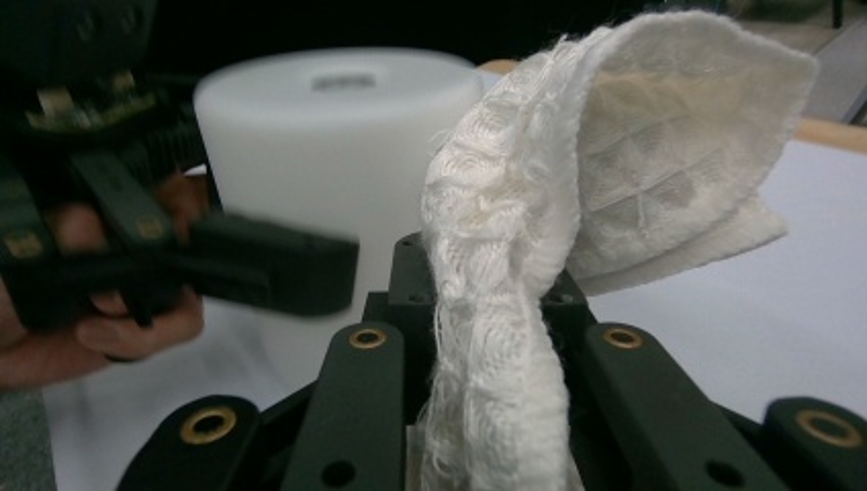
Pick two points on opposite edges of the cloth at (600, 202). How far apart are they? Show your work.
Actual size: about 9.8 cm
Edges: (418, 434), (740, 27)
Apparent size = sqrt((740 - 418)^2 + (434 - 27)^2) = 519 px
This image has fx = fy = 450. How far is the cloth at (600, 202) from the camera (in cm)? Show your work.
Distance = focal length * actual size / apparent size = 450 * 9.8 / 519 = 8.5 cm
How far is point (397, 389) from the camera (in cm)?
6.1
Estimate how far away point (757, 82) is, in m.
0.10
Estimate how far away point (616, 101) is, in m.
0.10
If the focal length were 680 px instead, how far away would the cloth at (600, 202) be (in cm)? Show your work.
Distance = focal length * actual size / apparent size = 680 * 9.8 / 519 = 12.8 cm
